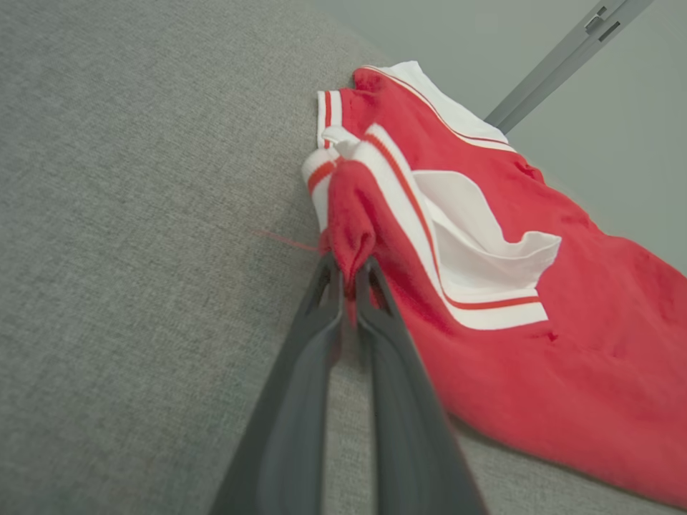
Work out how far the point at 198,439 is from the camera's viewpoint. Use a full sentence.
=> The point at 198,439 appears at a camera distance of 10.2 cm.
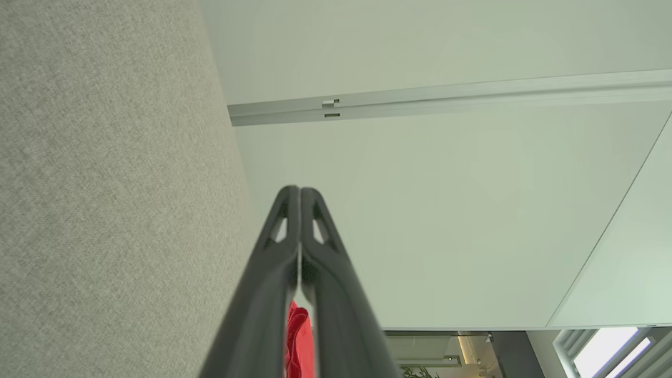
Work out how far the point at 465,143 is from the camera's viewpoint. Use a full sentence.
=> The point at 465,143 appears at a camera distance of 82.9 cm.
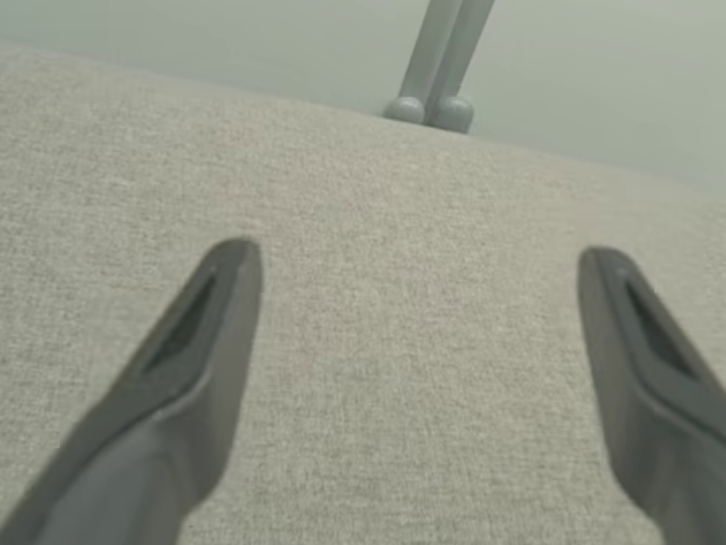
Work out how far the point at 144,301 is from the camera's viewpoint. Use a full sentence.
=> The point at 144,301 appears at a camera distance of 25.4 cm.
